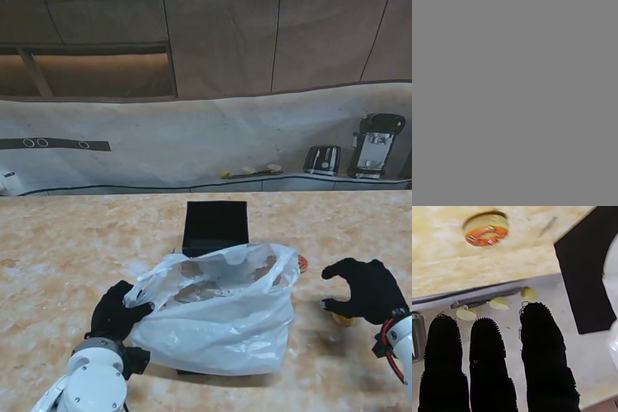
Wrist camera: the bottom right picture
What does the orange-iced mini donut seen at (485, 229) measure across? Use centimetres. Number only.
5
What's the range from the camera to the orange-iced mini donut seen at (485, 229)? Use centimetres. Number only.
26
